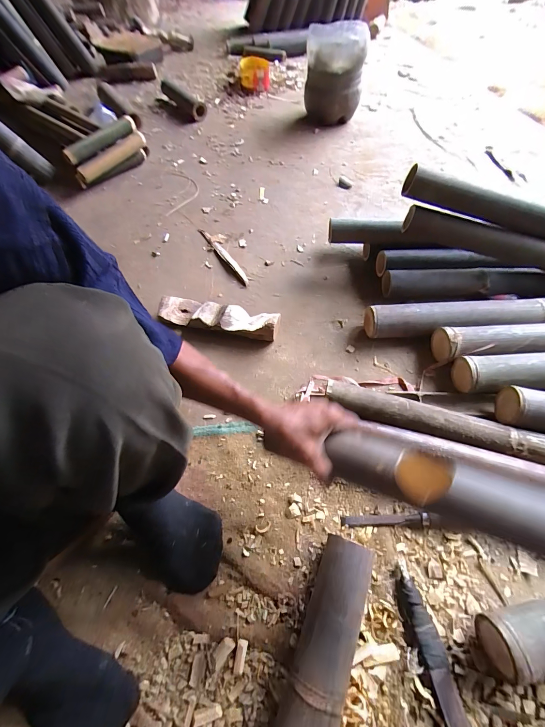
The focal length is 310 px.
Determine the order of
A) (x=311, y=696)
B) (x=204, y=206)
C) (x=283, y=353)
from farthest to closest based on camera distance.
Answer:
(x=204, y=206)
(x=283, y=353)
(x=311, y=696)

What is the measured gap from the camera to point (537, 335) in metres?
0.659

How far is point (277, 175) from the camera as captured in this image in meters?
1.139

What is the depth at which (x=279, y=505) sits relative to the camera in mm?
561

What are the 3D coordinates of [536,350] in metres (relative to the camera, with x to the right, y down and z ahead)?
(0.558, -0.028, 0.656)

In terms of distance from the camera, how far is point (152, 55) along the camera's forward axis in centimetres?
145.9

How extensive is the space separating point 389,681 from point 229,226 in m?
1.100

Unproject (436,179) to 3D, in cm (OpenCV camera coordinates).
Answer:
(34.9, -39.1, 65.9)

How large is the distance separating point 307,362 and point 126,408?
1.899ft

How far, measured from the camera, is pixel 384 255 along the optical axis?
802 millimetres

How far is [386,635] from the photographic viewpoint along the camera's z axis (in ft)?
1.511

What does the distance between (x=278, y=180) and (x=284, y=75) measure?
83.8 cm

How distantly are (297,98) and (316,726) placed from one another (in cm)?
192.1

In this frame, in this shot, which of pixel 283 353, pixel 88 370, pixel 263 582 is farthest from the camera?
pixel 283 353

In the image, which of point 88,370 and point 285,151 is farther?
point 285,151

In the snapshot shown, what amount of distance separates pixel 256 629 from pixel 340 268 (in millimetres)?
827

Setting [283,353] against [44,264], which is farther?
[283,353]

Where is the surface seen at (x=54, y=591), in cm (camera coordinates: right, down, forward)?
(-35.1, 36.8, 49.9)

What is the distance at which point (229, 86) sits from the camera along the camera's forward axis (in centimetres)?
144.1

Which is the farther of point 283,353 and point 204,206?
point 204,206

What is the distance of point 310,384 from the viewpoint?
685 millimetres

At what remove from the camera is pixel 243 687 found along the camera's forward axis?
436mm

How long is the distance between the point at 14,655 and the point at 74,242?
511 mm
